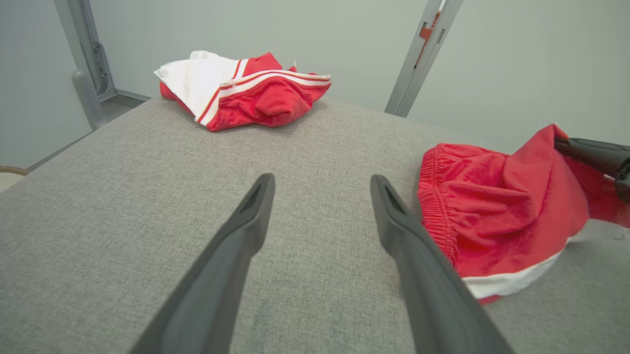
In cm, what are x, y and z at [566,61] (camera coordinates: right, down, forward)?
(65.0, -27.7, 58.1)

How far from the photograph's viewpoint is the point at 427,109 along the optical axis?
2.377 ft

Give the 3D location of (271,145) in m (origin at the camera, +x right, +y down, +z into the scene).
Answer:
(-0.050, -0.027, 0.279)

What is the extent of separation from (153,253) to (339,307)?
0.14 metres

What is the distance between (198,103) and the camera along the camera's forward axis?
11.18 inches

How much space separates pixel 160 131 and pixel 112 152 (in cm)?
5.2

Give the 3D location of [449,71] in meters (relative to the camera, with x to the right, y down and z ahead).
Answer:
(0.372, -0.270, 0.651)

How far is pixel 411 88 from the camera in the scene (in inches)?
27.48

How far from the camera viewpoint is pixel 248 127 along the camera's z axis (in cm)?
30.3

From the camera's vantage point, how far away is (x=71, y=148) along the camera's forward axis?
243mm

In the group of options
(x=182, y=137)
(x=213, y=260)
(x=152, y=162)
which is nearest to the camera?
(x=213, y=260)

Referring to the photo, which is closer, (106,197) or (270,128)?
(106,197)

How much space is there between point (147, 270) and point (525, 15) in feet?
2.80

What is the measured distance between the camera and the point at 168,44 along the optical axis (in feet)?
2.43

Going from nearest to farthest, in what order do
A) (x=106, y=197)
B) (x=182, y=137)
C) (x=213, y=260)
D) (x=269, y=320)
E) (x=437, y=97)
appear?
(x=213, y=260)
(x=269, y=320)
(x=106, y=197)
(x=182, y=137)
(x=437, y=97)

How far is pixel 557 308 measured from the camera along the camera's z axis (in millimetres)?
188

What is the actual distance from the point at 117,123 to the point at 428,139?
0.43m

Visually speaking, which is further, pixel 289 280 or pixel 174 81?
pixel 174 81

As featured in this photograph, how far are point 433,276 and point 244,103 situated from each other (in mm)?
275

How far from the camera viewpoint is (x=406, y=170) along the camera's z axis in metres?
0.29

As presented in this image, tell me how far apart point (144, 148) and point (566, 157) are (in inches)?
16.97

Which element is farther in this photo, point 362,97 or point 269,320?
point 362,97

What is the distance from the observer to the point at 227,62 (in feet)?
1.13
